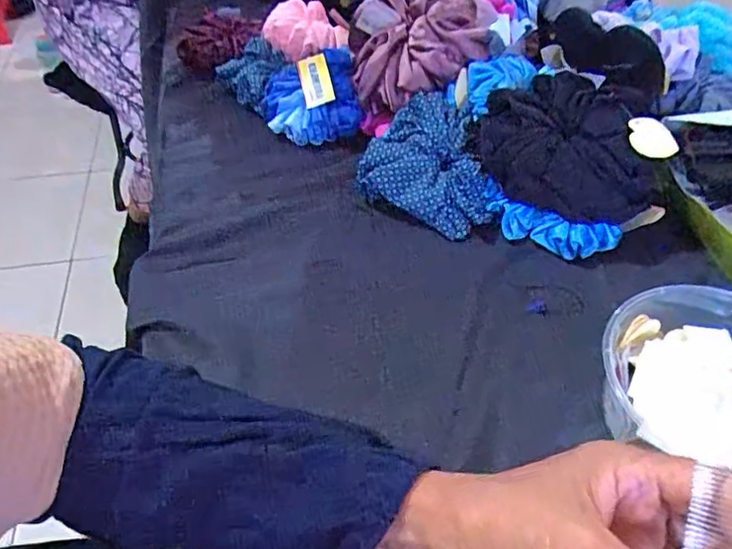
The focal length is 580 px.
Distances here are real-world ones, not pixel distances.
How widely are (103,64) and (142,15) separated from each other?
0.131 m

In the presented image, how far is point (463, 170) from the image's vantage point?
515 millimetres

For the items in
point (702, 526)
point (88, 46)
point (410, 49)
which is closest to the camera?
point (702, 526)

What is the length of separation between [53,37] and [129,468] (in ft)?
3.868

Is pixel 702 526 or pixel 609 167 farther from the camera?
pixel 609 167

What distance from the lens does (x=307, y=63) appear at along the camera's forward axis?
59.8 cm

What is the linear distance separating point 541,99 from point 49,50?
84.58 inches

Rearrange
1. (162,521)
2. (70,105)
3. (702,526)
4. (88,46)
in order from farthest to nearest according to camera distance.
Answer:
(70,105)
(88,46)
(162,521)
(702,526)

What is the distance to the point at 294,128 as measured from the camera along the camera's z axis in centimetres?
58.6

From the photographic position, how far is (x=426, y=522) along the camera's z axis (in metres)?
0.238

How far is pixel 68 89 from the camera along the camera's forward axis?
4.227 feet

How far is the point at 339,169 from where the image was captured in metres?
0.556

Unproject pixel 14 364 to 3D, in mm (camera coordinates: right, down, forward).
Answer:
(-167, 43, 274)

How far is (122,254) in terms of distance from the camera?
1.431 m

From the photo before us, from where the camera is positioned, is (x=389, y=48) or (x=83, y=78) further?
(x=83, y=78)

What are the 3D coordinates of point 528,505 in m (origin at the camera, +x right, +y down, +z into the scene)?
(0.063, 0.089, 0.223)

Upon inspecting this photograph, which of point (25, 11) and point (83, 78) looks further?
point (25, 11)

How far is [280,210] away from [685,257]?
1.148 feet

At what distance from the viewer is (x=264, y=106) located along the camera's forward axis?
0.631 metres

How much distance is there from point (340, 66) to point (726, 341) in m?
0.439

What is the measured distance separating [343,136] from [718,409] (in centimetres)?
41.6

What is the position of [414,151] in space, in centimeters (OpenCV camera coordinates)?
(4.3, -10.9, 51.2)

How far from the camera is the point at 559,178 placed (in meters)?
0.493
